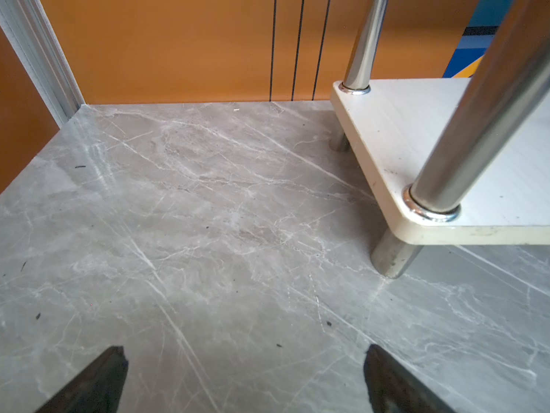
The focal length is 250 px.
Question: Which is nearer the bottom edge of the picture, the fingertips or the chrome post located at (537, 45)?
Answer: the fingertips

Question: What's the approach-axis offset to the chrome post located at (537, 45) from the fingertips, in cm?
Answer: 4.1 cm

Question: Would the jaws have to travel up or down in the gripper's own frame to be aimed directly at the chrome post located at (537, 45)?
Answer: up

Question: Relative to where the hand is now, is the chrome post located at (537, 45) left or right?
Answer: right

